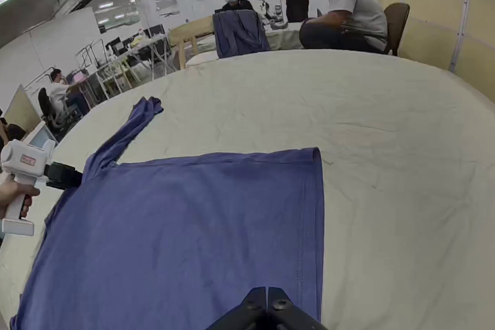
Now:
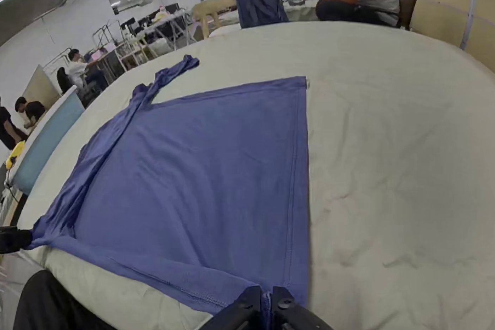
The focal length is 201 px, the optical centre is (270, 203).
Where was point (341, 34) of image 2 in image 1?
[332, 67]
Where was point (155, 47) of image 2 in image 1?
[137, 71]
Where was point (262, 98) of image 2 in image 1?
[234, 191]
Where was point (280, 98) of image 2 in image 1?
[258, 195]
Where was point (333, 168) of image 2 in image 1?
out of view
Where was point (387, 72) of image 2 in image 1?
[397, 132]
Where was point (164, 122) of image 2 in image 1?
[116, 212]
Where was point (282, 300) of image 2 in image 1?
on the gripper
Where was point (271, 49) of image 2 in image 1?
[249, 93]
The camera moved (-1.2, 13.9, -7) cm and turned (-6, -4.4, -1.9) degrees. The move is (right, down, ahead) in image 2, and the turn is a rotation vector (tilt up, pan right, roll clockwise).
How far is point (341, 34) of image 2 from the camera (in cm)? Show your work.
In image 1: (332, 67)
Lens distortion: too large to triangulate
Estimated depth ≈ 50.8 cm
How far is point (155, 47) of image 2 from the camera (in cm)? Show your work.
In image 1: (137, 71)
Lens distortion: too large to triangulate
Estimated depth ≈ 304.5 cm
